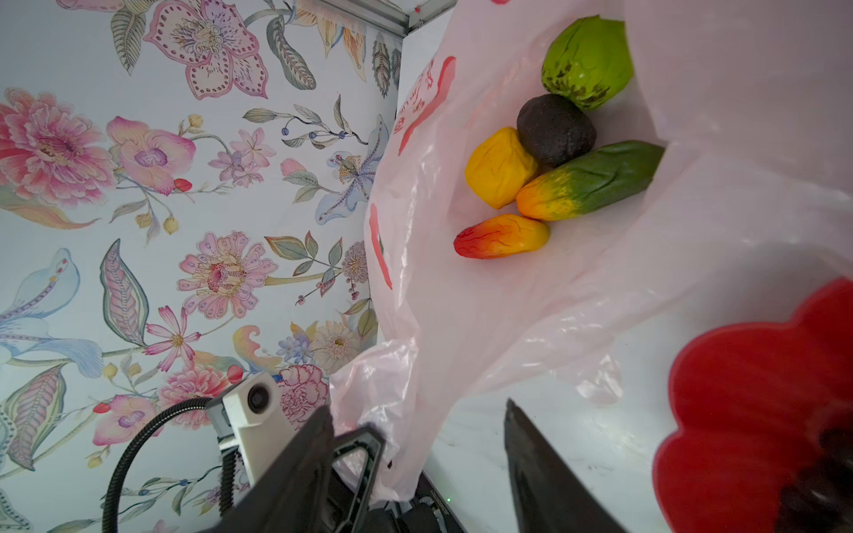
For the red flower-shaped dish at x=759, y=380 to come early in a sideways sweep across the picture, which side should the sweep start on, left or right?
right
Looking at this photo directly, which side of the picture is the red flower-shaped dish at x=759, y=380 on, right or left?
right
